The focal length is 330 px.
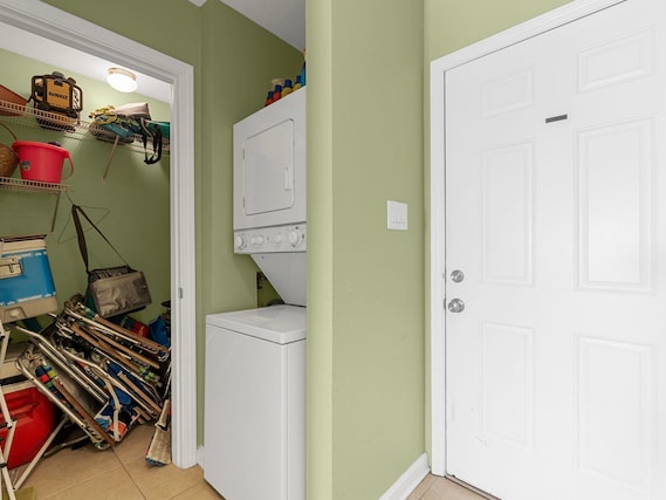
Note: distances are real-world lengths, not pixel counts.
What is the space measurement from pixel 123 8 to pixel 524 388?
8.64ft

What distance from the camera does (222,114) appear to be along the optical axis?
6.48 ft

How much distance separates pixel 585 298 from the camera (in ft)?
4.20

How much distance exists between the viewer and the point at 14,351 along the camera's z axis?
7.00 ft

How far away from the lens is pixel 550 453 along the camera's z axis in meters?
1.36

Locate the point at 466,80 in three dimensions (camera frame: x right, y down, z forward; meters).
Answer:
(0.64, -0.81, 1.57)

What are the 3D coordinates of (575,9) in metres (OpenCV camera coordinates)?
(0.94, -0.93, 1.27)

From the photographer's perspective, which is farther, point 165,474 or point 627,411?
point 165,474

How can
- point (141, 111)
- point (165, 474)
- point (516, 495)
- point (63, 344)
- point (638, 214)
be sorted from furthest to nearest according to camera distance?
point (141, 111), point (63, 344), point (165, 474), point (516, 495), point (638, 214)

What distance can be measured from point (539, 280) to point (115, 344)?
257cm

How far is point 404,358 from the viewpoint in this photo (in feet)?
5.17

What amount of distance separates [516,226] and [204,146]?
5.68ft

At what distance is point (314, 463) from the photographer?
1.27 metres

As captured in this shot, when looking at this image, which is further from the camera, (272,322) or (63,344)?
(63,344)

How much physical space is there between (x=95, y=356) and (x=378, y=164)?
89.6 inches

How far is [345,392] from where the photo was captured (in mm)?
1270

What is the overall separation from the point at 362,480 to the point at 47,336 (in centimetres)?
230

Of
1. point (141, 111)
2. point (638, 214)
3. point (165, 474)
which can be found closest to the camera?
point (638, 214)

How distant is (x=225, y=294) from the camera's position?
6.51 ft

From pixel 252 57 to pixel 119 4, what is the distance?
2.33 feet

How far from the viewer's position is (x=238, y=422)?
5.03ft

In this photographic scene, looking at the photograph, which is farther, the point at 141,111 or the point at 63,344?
the point at 141,111

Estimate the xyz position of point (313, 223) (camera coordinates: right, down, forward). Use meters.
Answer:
(-0.08, -0.10, 1.28)
